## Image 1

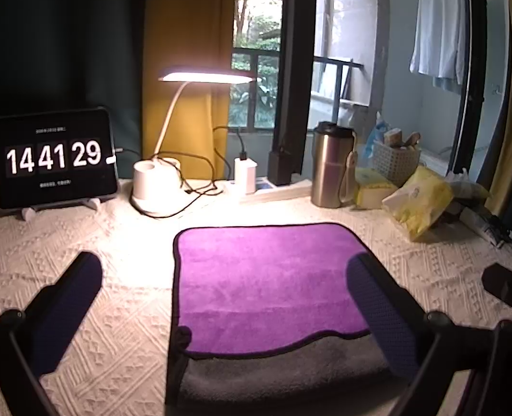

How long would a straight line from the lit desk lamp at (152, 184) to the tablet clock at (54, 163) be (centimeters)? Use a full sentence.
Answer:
The 3D distance between the lit desk lamp at (152, 184) and the tablet clock at (54, 163) comes to 19 cm.
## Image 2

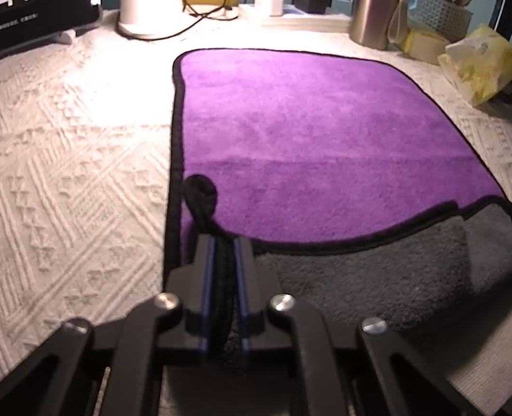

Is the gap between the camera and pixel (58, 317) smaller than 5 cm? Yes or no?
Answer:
No.
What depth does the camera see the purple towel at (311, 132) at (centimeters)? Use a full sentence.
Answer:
The purple towel at (311, 132) lies at roughly 22 cm from the camera.
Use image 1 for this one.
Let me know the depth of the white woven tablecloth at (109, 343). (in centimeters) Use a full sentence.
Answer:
The z-distance from the camera to the white woven tablecloth at (109, 343) is 25 cm.
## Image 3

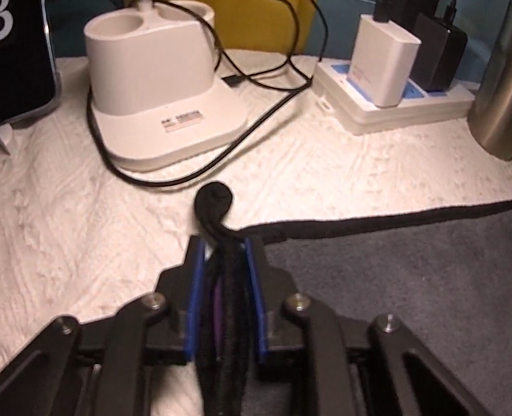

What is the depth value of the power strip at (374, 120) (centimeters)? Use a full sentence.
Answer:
The power strip at (374, 120) has a depth from the camera of 20 cm.
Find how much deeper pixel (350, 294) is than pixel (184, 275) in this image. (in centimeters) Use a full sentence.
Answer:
The distance from the camera to pixel (350, 294) exceeds that to pixel (184, 275) by 3 cm.
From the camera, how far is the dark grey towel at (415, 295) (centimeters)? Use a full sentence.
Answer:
The dark grey towel at (415, 295) lies at roughly 13 cm from the camera.
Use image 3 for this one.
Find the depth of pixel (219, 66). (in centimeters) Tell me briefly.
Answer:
Pixel (219, 66) sits 23 cm from the camera.
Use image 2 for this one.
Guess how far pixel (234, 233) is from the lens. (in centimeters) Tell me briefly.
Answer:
Pixel (234, 233) sits 14 cm from the camera.
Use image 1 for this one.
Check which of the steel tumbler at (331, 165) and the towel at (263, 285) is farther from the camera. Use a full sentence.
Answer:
Of the steel tumbler at (331, 165) and the towel at (263, 285), the one farther from the camera is the steel tumbler.
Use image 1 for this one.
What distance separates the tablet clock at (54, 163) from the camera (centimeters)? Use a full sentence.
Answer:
The tablet clock at (54, 163) appears at a camera distance of 44 cm.
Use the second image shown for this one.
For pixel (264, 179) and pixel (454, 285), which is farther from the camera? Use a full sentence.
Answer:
Between pixel (454, 285) and pixel (264, 179), the one that lies farther from the camera is pixel (264, 179).
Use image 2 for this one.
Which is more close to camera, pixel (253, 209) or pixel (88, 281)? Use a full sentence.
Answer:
In the depth comparison of pixel (253, 209) and pixel (88, 281), the closer one is pixel (88, 281).
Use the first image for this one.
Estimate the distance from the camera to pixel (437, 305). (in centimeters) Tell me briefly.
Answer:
Measured from the camera, pixel (437, 305) is 33 cm away.
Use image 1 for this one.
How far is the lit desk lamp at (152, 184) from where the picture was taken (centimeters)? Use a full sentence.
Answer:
From the look of it, the lit desk lamp at (152, 184) is 51 cm from the camera.
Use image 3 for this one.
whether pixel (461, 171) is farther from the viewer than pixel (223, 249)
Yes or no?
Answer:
Yes.
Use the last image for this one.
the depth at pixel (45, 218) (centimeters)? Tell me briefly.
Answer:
The z-distance from the camera to pixel (45, 218) is 13 cm.
